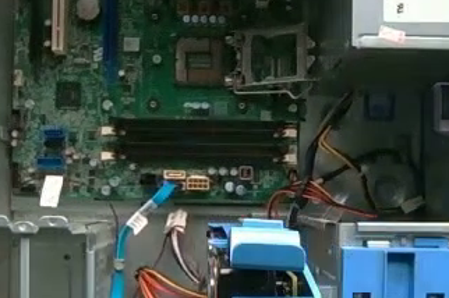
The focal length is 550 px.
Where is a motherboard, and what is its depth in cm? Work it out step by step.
Location: (165, 59)
Edge pixels: (14, 51), (308, 67)
Size in the image = √((308 − 14)² + (67 − 51)²) = 294 px
Actual size ≈ 24.6 cm
Distance = focal length × actual size ÷ size in the image = 550 × 24.6 ÷ 294 = 46.0 cm
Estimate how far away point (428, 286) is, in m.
0.315
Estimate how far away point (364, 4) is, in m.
0.326
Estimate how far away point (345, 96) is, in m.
0.453
